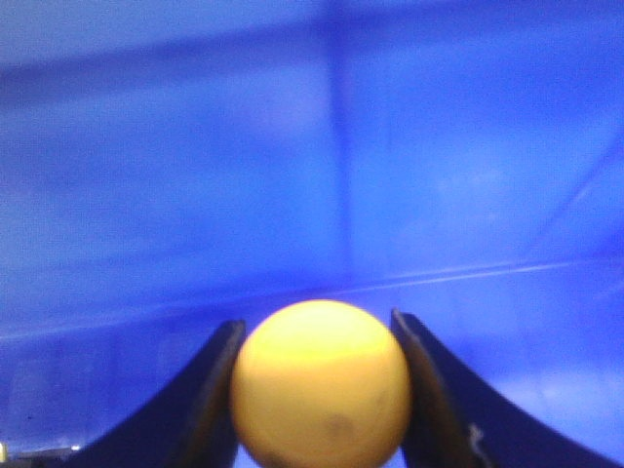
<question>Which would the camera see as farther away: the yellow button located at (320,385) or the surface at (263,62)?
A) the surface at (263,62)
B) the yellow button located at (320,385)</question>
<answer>B</answer>
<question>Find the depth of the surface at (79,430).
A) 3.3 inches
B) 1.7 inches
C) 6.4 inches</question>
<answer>C</answer>
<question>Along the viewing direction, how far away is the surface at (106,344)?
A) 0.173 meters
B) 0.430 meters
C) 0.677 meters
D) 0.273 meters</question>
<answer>A</answer>
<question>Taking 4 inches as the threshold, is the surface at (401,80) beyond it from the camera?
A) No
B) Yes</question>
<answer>A</answer>
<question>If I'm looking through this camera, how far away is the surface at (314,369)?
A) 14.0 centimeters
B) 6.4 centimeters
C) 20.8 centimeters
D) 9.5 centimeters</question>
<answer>D</answer>
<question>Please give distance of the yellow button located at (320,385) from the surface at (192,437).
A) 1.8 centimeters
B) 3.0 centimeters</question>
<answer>B</answer>
